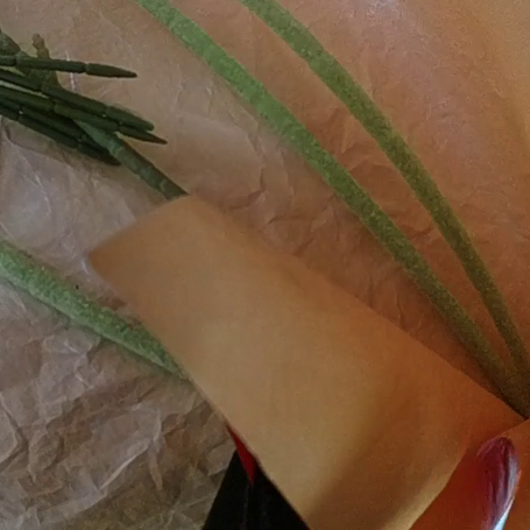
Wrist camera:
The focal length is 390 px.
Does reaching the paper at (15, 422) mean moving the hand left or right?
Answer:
left
